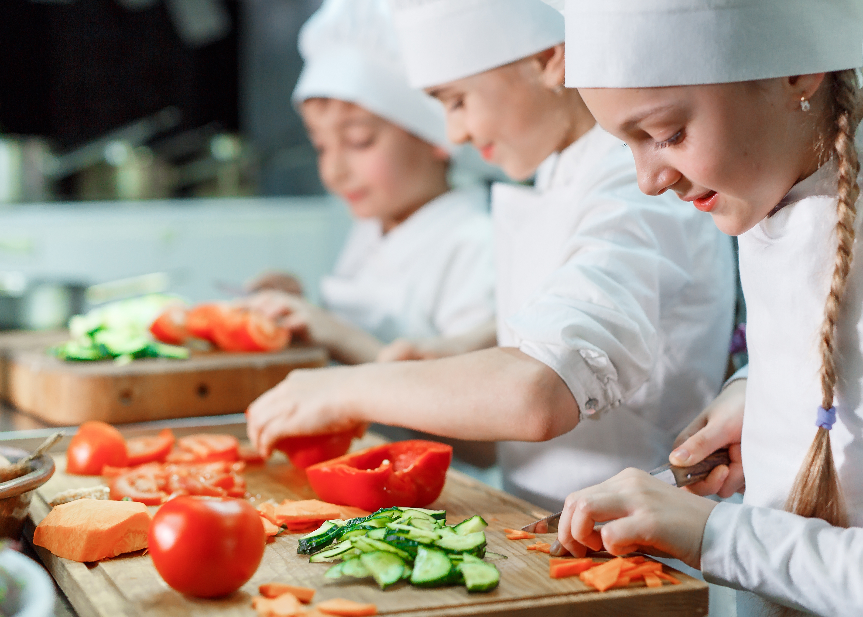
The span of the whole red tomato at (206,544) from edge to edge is three inches.
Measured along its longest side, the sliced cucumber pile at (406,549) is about five inches.
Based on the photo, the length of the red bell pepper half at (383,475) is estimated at four inches.
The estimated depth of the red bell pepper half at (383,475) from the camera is forty-one inches.
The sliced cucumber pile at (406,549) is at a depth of thirty-five inches.
